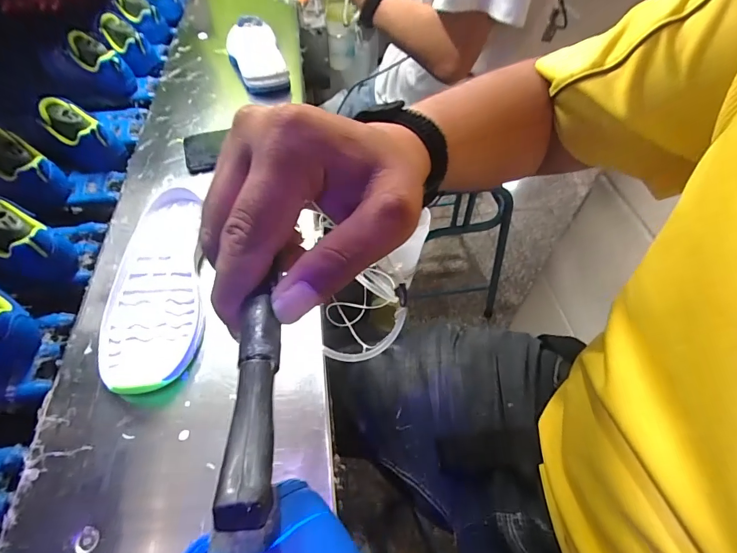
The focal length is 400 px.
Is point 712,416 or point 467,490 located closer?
point 712,416

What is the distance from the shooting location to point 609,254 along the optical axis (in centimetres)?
74.5

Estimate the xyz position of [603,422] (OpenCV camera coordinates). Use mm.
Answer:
(173, 108, 292)

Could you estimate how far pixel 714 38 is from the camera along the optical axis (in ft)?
0.72

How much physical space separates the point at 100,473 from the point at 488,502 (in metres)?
0.34

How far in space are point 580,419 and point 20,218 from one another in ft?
1.92

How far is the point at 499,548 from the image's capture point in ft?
1.19

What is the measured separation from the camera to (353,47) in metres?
1.00

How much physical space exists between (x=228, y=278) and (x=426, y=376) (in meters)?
0.37

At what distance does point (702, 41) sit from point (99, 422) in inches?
19.59

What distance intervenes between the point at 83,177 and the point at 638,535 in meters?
0.71

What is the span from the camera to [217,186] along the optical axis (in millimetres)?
167

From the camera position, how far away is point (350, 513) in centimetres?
93.6

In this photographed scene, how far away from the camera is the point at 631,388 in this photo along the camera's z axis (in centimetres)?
26.1

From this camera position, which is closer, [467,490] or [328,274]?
[328,274]

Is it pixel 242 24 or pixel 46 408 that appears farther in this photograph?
pixel 242 24

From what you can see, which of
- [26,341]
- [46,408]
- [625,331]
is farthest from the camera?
[26,341]

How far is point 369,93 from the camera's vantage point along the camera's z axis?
0.88 metres

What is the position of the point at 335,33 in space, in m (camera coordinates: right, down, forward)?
(-0.082, -0.602, 0.981)

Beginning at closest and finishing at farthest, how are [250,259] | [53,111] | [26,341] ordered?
1. [250,259]
2. [26,341]
3. [53,111]

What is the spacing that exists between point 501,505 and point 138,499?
315 mm

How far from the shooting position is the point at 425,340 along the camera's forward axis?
0.52 m

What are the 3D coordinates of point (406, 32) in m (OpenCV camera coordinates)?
(0.053, -0.338, 0.550)
